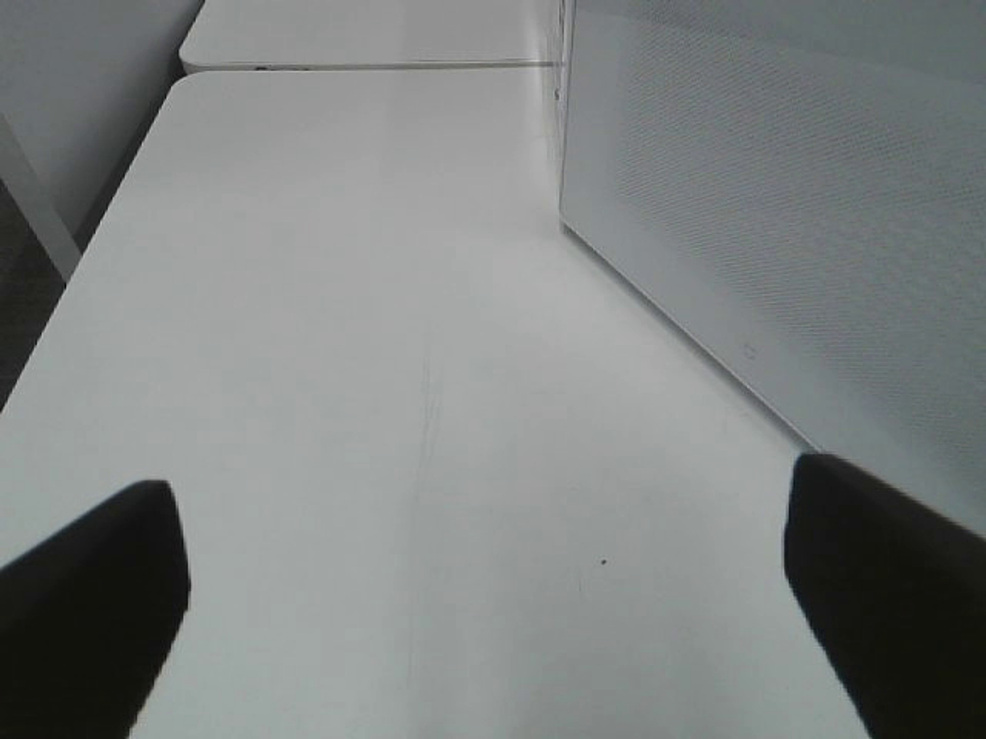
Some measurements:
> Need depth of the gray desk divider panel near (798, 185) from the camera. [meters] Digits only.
0.329
